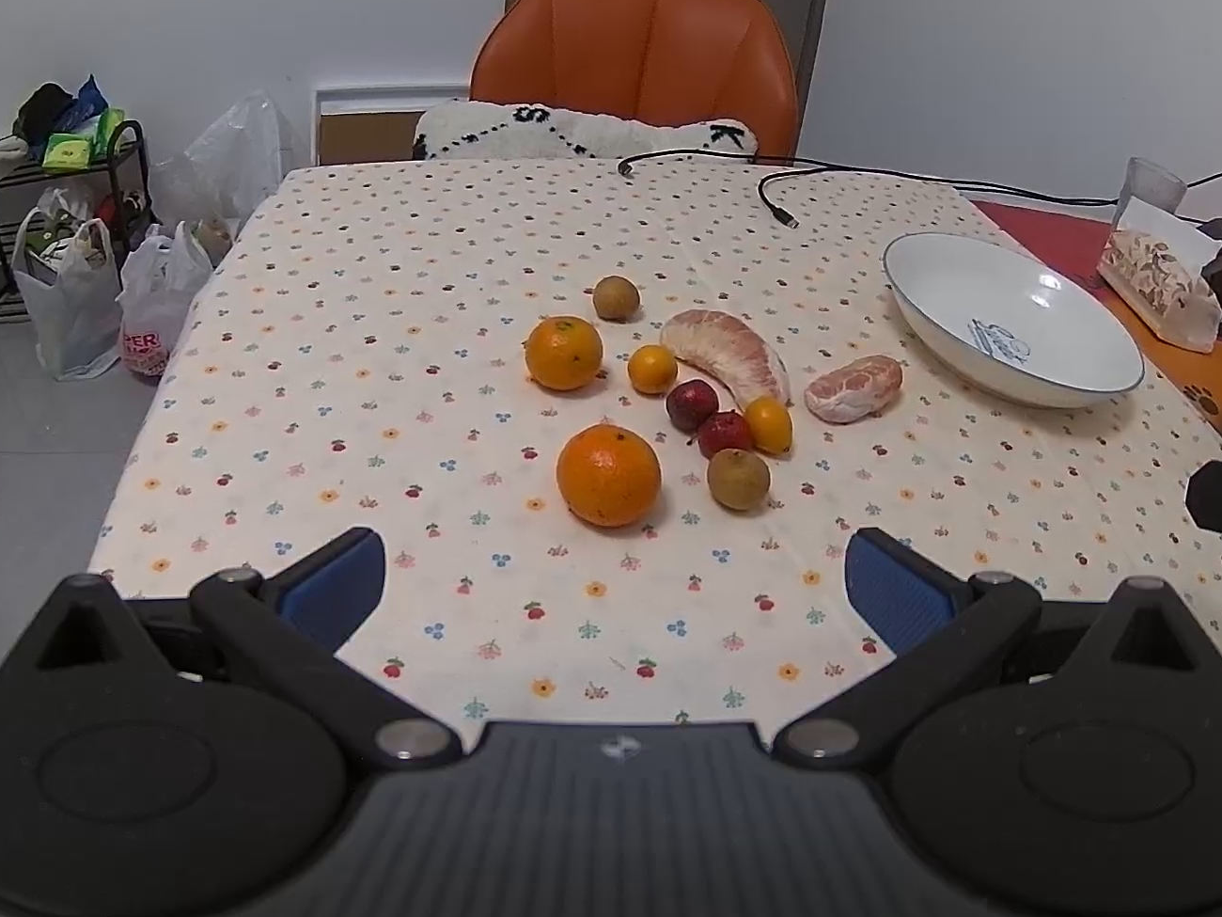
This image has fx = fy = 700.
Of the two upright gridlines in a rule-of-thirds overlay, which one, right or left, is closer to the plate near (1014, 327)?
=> Right.
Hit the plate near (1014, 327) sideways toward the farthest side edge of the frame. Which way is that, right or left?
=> Left.
